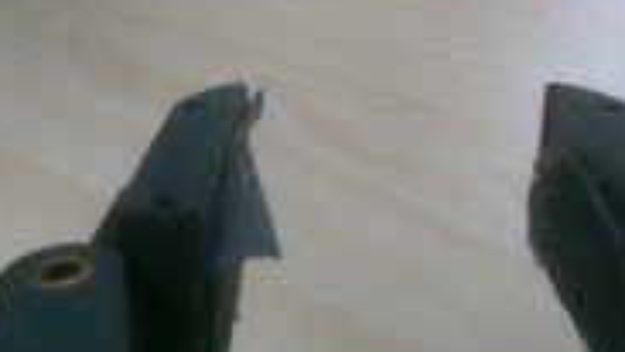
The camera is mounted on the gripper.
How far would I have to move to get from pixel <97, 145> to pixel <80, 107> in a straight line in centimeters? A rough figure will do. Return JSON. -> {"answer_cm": 2}
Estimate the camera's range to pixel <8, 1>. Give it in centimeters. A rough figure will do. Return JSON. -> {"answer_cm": 29}
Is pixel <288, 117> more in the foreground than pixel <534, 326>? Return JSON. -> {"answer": false}
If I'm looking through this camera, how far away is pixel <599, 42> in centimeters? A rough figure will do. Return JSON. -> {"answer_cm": 26}
